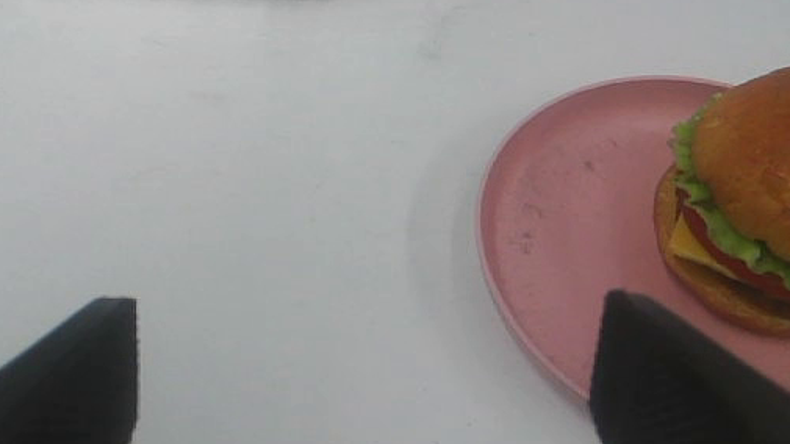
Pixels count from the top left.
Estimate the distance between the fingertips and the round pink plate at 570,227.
30.3cm
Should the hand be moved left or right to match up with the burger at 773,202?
right
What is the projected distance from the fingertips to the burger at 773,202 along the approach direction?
17.1cm
